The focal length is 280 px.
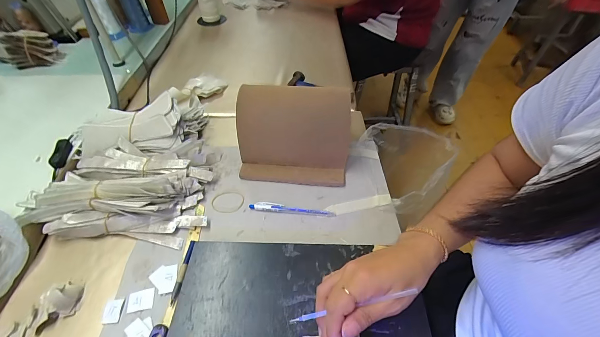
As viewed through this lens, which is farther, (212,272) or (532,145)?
(212,272)

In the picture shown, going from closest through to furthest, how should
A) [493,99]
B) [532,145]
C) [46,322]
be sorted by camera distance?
[532,145]
[46,322]
[493,99]

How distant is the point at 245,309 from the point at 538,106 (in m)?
0.379

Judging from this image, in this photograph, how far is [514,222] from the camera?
0.218 m

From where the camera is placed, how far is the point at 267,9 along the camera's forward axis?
1.015 meters

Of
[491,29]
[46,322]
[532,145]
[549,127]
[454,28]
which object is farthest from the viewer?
[454,28]

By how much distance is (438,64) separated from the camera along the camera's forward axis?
158.7 centimetres

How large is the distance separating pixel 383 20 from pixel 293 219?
89.1 centimetres

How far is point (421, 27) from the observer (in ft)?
3.530

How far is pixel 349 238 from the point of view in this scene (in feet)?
1.417

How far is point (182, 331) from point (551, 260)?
0.362m

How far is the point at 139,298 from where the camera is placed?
0.376 m

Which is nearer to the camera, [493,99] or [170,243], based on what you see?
[170,243]

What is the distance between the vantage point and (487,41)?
4.329ft

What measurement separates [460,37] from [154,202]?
1.575 m

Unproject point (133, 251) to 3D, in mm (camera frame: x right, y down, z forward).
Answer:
(-248, 123, 423)

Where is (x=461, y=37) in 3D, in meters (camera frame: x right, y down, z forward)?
(0.795, -0.646, 1.399)

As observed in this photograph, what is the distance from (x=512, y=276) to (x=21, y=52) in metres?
1.037

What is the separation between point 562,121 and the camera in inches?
9.07

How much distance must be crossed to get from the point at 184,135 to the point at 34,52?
51.5cm

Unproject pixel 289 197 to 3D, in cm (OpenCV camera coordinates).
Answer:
(-1.8, 4.9, 48.5)

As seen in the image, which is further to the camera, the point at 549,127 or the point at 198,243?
the point at 198,243

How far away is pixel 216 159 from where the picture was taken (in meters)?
0.531
